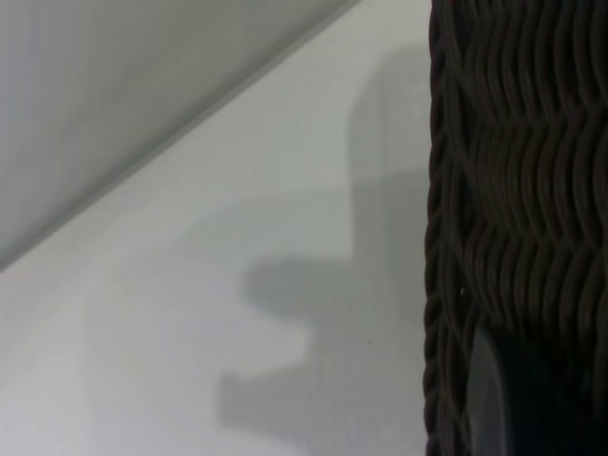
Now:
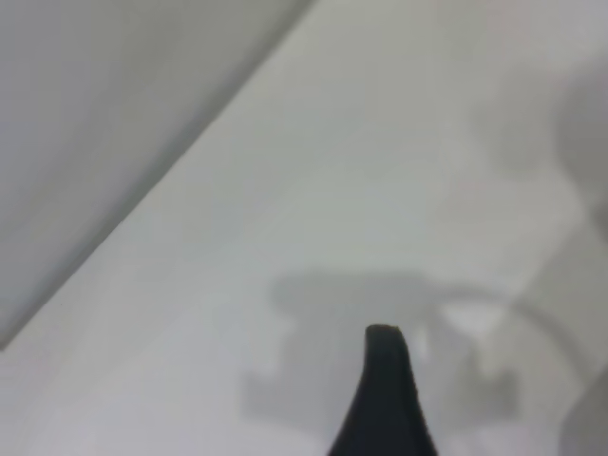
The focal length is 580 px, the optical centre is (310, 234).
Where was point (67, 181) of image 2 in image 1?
[96, 106]
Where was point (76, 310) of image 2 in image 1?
[79, 250]
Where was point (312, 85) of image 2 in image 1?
[383, 52]
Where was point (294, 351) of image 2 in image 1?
[313, 341]
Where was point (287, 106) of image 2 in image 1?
[351, 70]
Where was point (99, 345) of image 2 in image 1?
[97, 293]
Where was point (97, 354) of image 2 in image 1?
[93, 304]
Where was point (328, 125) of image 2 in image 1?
[393, 99]
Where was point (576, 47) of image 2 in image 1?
out of view
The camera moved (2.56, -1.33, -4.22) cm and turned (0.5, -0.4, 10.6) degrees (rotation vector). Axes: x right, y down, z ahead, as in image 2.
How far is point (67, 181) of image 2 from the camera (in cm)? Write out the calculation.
Same point in image 1: (96, 106)
Lens distortion: small
Without the rotation = (96, 106) rotated by (-0.5, 0.4, -10.6) degrees = (82, 153)
Shift in y = 153 − 181 = -28 px
Pixels from centre = 153 − 234 = -81 px
Depth = (focal length × move down − pixels from centre × move ahead) ÷ shift = (580 × (-1.33) − (-81) × (-4.22)) ÷ (-28) = (-771.4 − 341.82) ÷ (-28) = -1113.22 ÷ (-28) = 39.8 cm
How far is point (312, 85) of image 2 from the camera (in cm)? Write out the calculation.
Same point in image 1: (383, 52)
Lens distortion: small
Without the rotation = (383, 52) rotated by (-0.5, 0.4, -10.6) degrees = (353, 47)
Shift in x = 353 − 312 = 41 px
Pixels from centre = 353 − 310 = 43 px
Depth = (focal length × move right − pixels from centre × move ahead) ÷ shift = (580 × 2.56 − 43 × (-4.22)) ÷ 41 = (1484.8 − (-181.46)) ÷ 41 = 1666.26 ÷ 41 = 40.6 cm
